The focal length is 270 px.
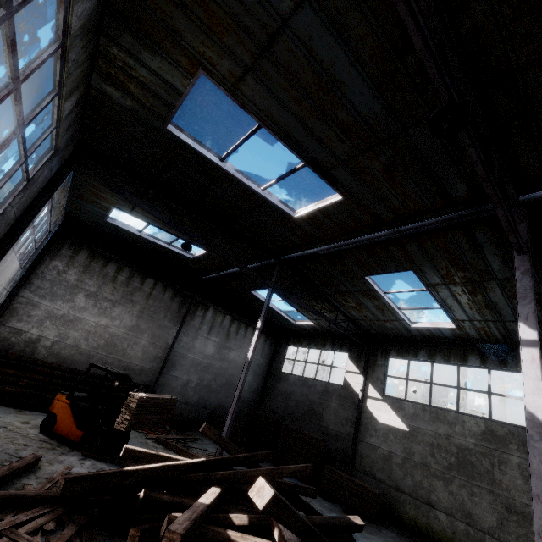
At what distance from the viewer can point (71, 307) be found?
1366cm

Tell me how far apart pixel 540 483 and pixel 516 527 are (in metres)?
8.38

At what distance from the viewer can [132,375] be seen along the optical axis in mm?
15000

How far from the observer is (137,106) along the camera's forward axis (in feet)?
19.7

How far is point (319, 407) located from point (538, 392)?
44.2 ft

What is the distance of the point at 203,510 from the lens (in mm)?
4418

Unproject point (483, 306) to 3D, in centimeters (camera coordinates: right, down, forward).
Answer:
(768, 127, 980)

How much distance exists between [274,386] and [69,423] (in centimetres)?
1340

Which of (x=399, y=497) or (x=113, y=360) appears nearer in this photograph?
(x=399, y=497)

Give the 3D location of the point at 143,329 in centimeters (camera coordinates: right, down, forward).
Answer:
(-737, 340, 1566)

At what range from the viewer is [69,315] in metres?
13.6

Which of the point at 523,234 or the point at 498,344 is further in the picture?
the point at 498,344

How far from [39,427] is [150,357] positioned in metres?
6.54

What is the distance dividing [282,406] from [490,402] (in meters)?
11.7

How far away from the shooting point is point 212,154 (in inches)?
279

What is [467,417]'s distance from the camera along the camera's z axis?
11.2 metres

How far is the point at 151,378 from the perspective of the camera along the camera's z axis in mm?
15586

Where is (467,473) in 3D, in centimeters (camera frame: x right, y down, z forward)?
(752, 778, 1040)

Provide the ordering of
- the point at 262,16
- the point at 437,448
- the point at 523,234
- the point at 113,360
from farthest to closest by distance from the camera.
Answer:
the point at 113,360 → the point at 437,448 → the point at 523,234 → the point at 262,16

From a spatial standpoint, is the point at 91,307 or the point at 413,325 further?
the point at 91,307

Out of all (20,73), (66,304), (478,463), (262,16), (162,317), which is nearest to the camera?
(20,73)

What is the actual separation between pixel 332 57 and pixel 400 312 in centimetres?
1105

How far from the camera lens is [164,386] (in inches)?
630
